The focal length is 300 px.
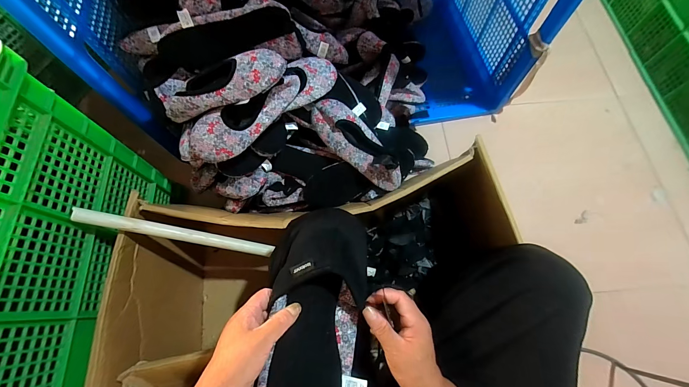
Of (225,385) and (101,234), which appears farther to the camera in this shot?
(101,234)

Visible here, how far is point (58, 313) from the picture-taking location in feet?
1.598

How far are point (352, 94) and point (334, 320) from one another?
1.685 feet

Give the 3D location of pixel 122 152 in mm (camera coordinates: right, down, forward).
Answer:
(-483, -90, 658)

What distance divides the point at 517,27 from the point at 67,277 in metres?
1.165

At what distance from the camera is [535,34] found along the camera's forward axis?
761 millimetres

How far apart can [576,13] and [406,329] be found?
141.4cm

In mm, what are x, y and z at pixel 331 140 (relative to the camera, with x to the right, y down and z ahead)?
(-30, -120, 675)

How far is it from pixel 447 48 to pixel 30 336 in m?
1.379

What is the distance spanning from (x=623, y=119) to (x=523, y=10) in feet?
1.799

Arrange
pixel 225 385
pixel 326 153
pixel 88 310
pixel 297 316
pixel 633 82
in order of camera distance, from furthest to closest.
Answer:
pixel 633 82, pixel 326 153, pixel 88 310, pixel 297 316, pixel 225 385

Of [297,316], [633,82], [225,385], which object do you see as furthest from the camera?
[633,82]

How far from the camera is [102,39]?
0.646 metres

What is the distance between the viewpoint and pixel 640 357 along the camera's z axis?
3.128 ft

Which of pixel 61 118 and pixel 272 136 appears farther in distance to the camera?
pixel 272 136

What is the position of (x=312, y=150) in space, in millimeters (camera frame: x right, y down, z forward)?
(-80, -105, 740)

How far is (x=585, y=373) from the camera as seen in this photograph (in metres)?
0.757

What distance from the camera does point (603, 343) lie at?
103.7 cm

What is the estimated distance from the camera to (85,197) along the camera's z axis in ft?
1.829

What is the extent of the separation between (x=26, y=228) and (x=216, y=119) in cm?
32.7

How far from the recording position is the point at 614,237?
39.19 inches

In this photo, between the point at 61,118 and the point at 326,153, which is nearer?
the point at 61,118

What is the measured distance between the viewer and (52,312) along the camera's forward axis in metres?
0.478
